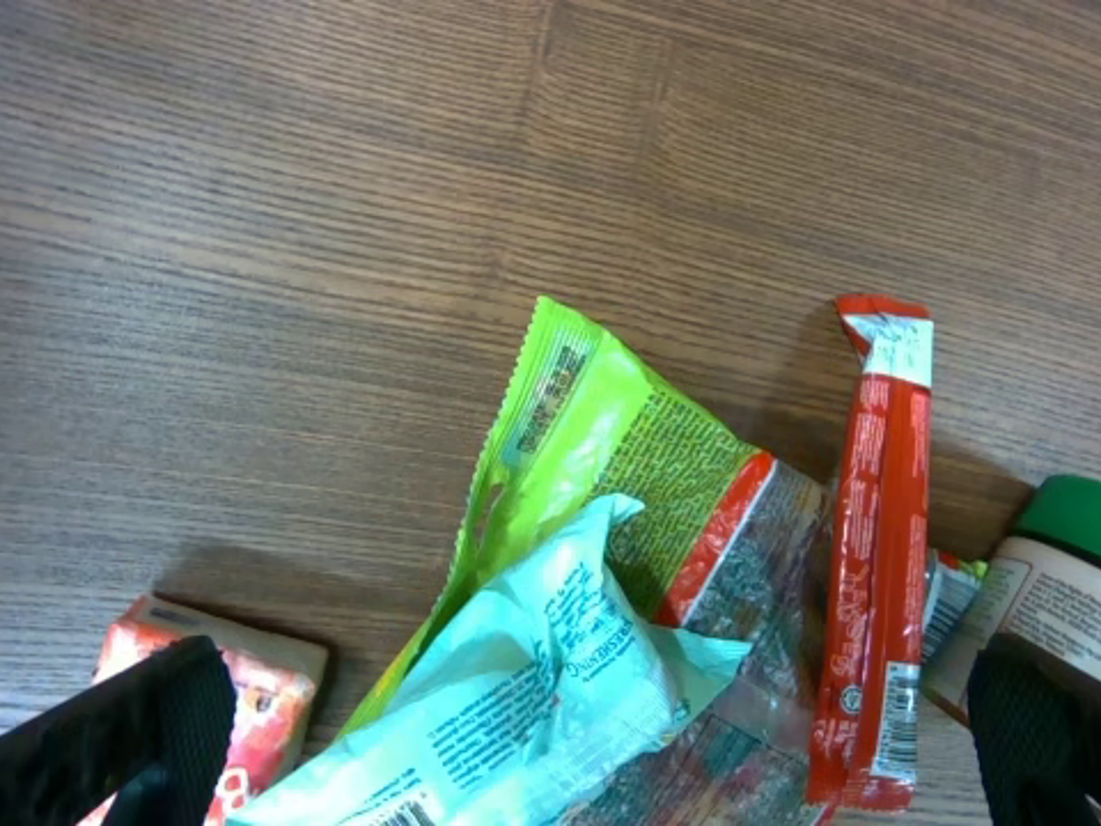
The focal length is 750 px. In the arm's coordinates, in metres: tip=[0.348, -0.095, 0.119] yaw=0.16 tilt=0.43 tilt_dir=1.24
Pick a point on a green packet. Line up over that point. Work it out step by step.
Green packet: pixel (599, 432)
Spot straight below the gripper: (513, 500)
Offset right in the image ≈ 0.024 m
Offset up in the image ≈ 0.019 m
Image right, in the arm's axes = (cos(yaw), sin(yaw)) = (cos(0.16), sin(0.16)) = (0.987, 0.159)
Image up, in the arm's axes = (-sin(yaw), cos(yaw)) = (-0.159, 0.987)
Move = offset right · image right + offset up · image up = 0.024 · (0.987, 0.159) + 0.019 · (-0.159, 0.987) = (0.021, 0.023) m
Target = tip + move = (0.348, -0.095) + (0.021, 0.023) = (0.369, -0.072) m
Length of the move = √(0.021² + 0.023²) = 0.031 m
Lined up before the move (within 0.02 m)? 0.031 ≥ 0.02, so no
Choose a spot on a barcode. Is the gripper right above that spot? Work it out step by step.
Barcode: pixel (895, 756)
Spot straight below the gripper: (513, 500)
Offset right in the image ≈ 0.104 m
Offset up in the image ≈ -0.070 m
Image right, in the arm's axes = (cos(yaw), sin(yaw)) = (cos(0.16), sin(0.16)) = (0.987, 0.159)
Image up, in the arm's axes = (-sin(yaw), cos(yaw)) = (-0.159, 0.987)
Move = offset right · image right + offset up · image up = 0.104 · (0.987, 0.159) + (-0.070) · (-0.159, 0.987) = (0.114, -0.053) m
Target = tip + move = (0.348, -0.095) + (0.114, -0.053) = (0.462, -0.148) m
Length of the move = √(0.114² + (-0.053)²) = 0.126 m
Lined up (within 0.02 m)? 0.126 ≥ 0.02, so no
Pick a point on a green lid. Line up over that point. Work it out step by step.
Green lid: pixel (1095, 517)
Spot straight below the gripper: (513, 500)
Offset right in the image ≈ 0.168 m
Offset up in the image ≈ -0.006 m
Image right, in the arm's axes = (cos(yaw), sin(yaw)) = (cos(0.16), sin(0.16)) = (0.987, 0.159)
Image up, in the arm's axes = (-sin(yaw), cos(yaw)) = (-0.159, 0.987)
Move = offset right · image right + offset up · image up = 0.168 · (0.987, 0.159) + (-0.006) · (-0.159, 0.987) = (0.167, 0.021) m
Target = tip + move = (0.348, -0.095) + (0.167, 0.021) = (0.515, -0.074) m
Length of the move = √(0.167² + 0.021²) = 0.168 m
Lined up before the move (within 0.02 m)? 0.168 ≥ 0.02, so no
